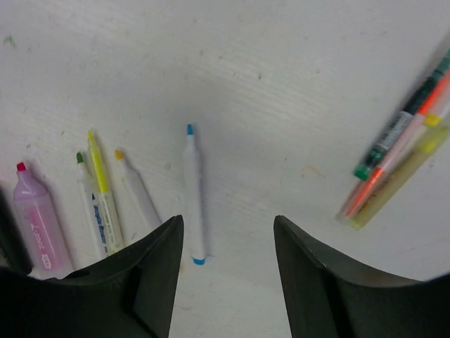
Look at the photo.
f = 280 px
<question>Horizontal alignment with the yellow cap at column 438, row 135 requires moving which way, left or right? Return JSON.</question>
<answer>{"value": "right"}</answer>
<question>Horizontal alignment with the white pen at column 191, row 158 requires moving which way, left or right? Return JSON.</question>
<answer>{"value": "left"}</answer>
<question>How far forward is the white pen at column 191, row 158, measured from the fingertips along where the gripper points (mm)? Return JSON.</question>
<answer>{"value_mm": 59}</answer>
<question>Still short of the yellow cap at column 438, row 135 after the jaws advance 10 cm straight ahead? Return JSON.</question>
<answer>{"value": false}</answer>
